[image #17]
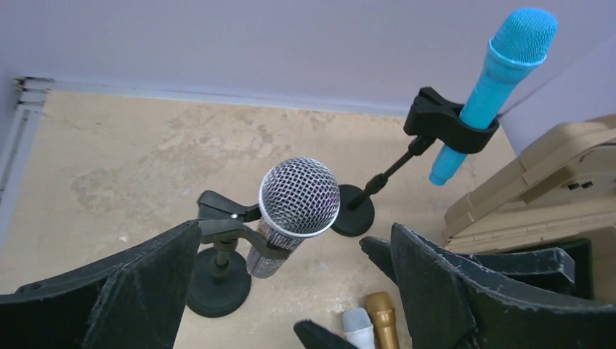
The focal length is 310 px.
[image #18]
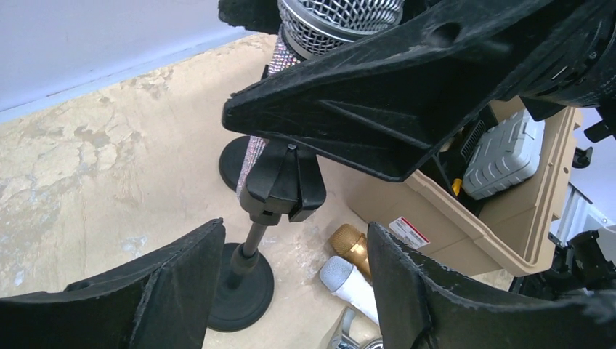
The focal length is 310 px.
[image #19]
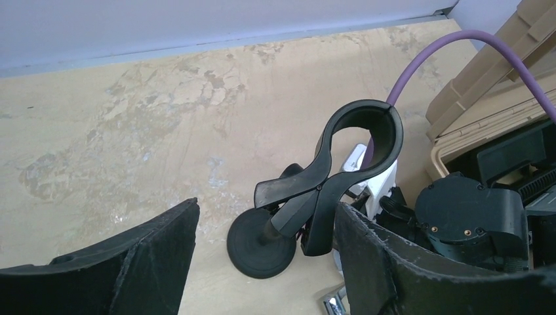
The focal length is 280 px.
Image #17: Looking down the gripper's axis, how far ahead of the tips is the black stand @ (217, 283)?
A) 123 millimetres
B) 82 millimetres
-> A
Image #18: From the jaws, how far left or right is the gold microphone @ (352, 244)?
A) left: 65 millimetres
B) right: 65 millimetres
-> B
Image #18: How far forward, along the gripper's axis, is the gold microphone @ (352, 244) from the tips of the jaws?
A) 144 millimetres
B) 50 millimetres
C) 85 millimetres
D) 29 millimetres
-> A
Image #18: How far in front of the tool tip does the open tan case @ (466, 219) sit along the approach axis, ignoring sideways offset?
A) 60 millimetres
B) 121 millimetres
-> B
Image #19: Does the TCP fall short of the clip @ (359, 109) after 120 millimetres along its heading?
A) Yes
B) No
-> B
